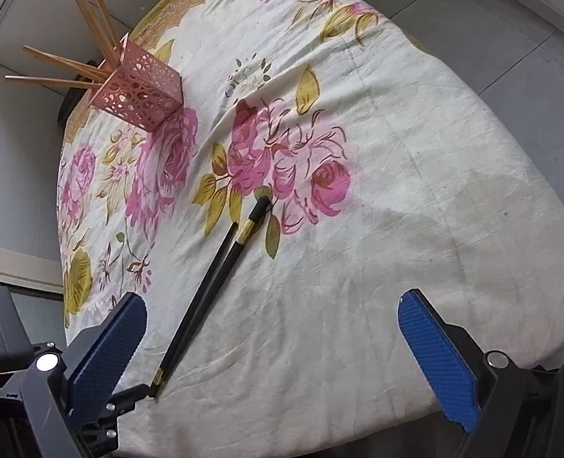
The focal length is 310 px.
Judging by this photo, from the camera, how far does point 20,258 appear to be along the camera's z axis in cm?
48.3

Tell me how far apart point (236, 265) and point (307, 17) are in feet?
0.832

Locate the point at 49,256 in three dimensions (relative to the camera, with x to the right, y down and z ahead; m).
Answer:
(-0.605, 0.081, 0.658)

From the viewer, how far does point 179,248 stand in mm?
293

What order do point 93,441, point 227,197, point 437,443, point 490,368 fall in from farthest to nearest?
point 437,443 > point 227,197 > point 93,441 > point 490,368

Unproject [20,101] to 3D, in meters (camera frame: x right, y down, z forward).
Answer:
(-0.943, -0.444, 0.768)

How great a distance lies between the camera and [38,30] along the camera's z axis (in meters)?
0.708

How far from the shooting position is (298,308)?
8.26 inches

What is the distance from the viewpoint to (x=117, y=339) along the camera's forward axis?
86mm

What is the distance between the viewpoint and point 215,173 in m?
0.288

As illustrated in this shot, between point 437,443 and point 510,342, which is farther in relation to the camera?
point 437,443

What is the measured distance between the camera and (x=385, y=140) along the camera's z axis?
20.0 cm

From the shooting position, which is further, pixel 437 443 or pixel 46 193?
pixel 46 193

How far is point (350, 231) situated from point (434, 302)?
7.2cm

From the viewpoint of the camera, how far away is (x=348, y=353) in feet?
0.599

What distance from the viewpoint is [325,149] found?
8.95 inches

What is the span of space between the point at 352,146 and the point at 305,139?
1.64 inches

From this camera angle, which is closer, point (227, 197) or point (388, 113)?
point (388, 113)

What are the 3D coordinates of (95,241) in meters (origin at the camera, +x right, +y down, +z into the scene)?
(-0.272, 0.022, 0.403)

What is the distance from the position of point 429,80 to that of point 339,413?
9.18 inches

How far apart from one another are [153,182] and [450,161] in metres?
0.311

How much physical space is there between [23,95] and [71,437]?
1288 millimetres

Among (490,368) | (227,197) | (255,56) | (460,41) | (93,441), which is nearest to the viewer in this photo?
(490,368)
